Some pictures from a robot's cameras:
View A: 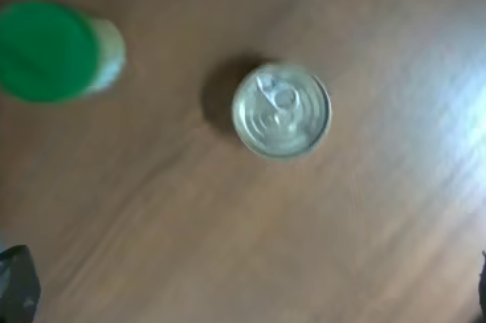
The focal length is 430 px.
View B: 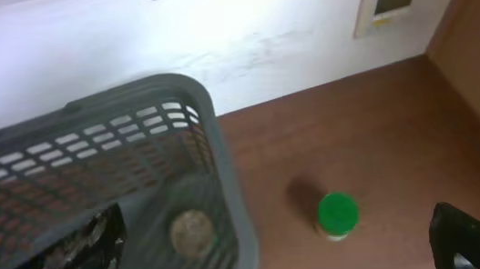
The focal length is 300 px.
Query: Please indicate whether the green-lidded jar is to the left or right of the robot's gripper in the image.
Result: right
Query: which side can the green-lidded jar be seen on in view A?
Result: left
